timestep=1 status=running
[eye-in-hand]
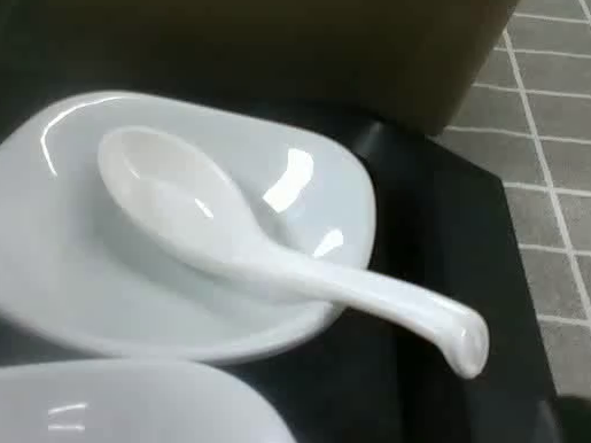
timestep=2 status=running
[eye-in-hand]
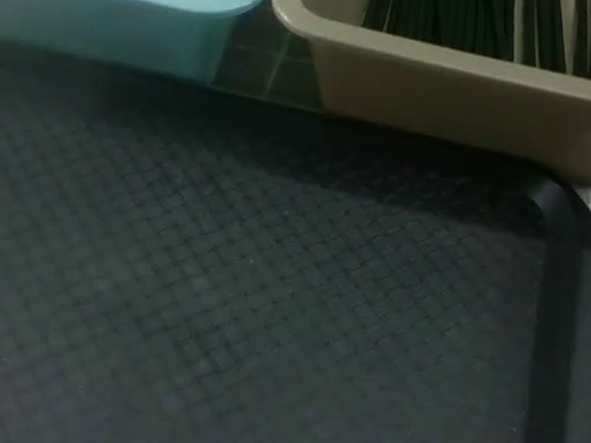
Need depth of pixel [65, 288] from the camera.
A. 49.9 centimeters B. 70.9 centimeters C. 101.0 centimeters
A. 49.9 centimeters
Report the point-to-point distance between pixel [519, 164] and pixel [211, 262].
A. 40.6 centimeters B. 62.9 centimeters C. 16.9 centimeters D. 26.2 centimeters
C. 16.9 centimeters
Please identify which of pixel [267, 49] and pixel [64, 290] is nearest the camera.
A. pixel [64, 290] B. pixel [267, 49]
A. pixel [64, 290]
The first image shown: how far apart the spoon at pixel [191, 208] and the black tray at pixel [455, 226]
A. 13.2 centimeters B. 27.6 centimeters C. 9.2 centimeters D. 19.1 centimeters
C. 9.2 centimeters
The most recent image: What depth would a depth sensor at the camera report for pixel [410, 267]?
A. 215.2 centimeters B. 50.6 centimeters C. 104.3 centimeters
B. 50.6 centimeters
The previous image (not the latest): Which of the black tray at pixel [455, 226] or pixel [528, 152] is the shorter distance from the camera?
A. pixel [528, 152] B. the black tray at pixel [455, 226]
B. the black tray at pixel [455, 226]
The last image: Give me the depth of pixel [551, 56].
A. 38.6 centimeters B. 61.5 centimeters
B. 61.5 centimeters
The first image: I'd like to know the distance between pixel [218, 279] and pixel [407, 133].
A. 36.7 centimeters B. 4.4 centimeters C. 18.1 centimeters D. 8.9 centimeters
D. 8.9 centimeters
